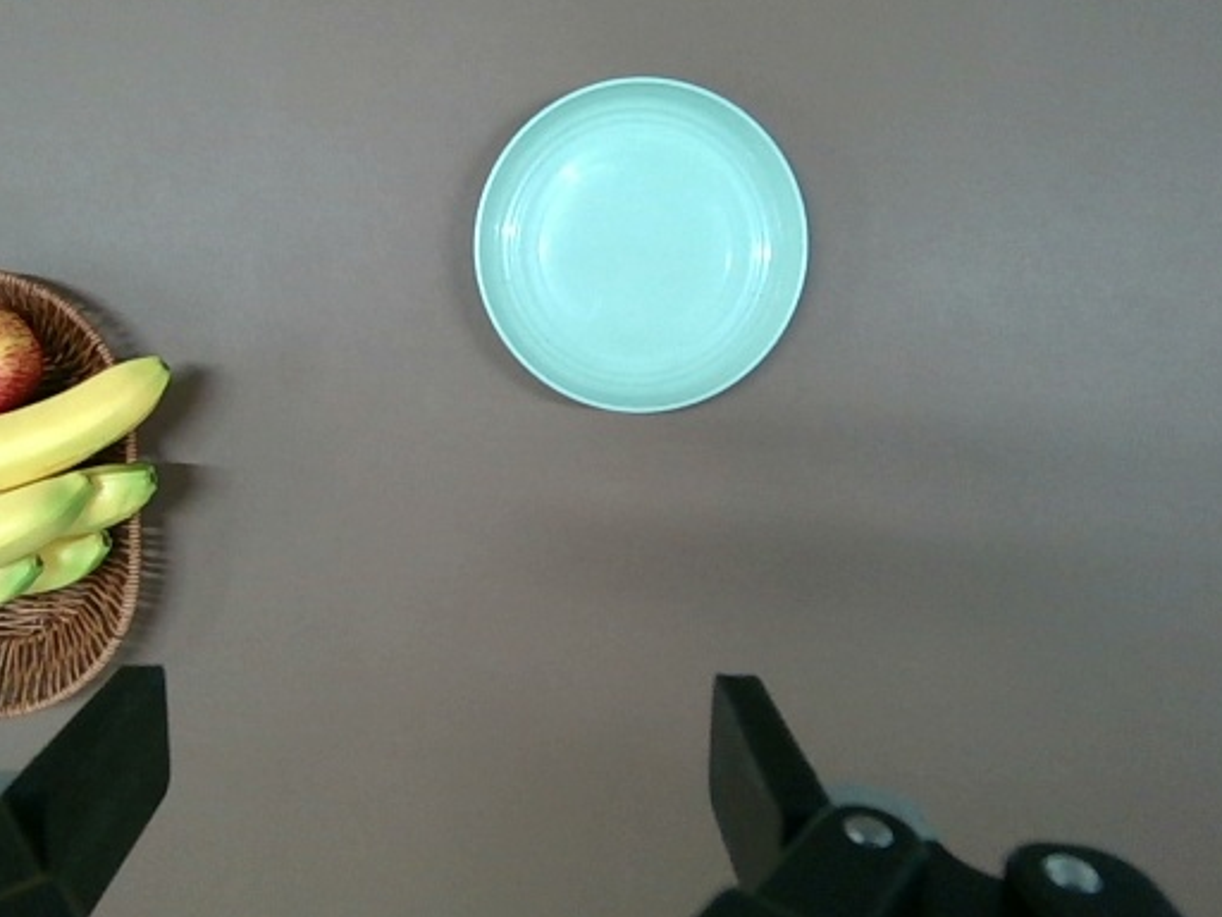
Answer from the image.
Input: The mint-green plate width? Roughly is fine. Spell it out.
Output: One hundred ninety-eight millimetres
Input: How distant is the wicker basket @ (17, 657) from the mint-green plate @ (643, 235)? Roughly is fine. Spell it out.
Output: Four hundred seventy-seven millimetres
